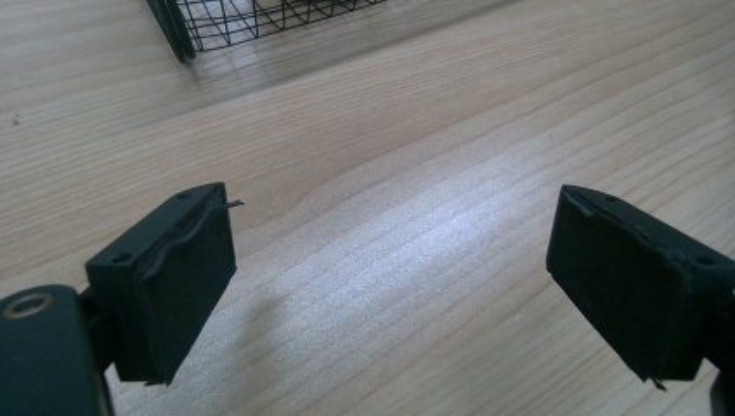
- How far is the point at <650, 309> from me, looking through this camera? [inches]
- ~2.5in
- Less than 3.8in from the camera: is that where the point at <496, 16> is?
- no
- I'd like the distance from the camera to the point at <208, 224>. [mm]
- ~81mm
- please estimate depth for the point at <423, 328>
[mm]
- ~122mm
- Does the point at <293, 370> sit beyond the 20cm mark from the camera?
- no
